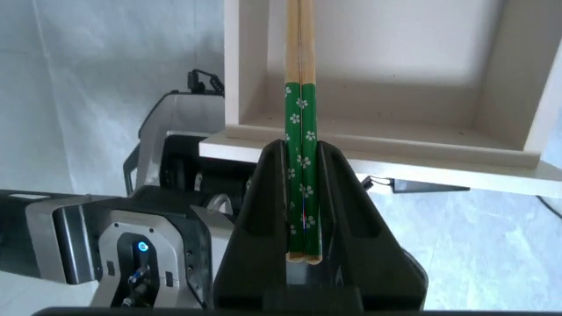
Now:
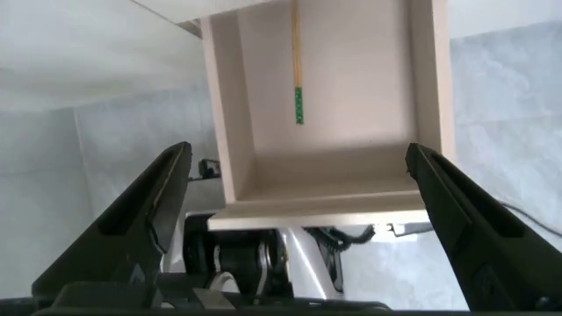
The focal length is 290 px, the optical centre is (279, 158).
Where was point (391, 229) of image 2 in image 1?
[389, 184]
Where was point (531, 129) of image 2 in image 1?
out of view
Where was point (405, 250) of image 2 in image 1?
[399, 207]
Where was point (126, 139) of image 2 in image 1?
[99, 30]
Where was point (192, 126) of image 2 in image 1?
[183, 28]
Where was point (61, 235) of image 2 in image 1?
[17, 134]
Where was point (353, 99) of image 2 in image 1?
[412, 16]
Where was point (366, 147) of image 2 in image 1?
[411, 84]
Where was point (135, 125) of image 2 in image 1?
[111, 14]
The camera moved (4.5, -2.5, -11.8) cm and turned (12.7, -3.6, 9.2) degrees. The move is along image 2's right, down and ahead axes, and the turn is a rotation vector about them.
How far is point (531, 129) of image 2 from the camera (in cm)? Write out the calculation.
Match in image 1: out of view, so can't triangulate
Depth by eye ≈ 76.6 cm
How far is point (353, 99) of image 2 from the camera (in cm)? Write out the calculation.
Match in image 1: (412, 16)
Lens distortion: small
Corrected for the turn = (412, 16) rotated by (-12.7, 3.6, -9.2) degrees = (404, 67)
Shift in x = 404 − 353 = 51 px
Pixels from centre = 404 − 279 = 125 px
Depth = (focal length × move right − pixels from centre × move ahead) ÷ shift = (290 × 4.5 − 125 × (-11.8)) ÷ 51 = (1305 − (-1475)) ÷ 51 = 2780 ÷ 51 = 54.5 cm
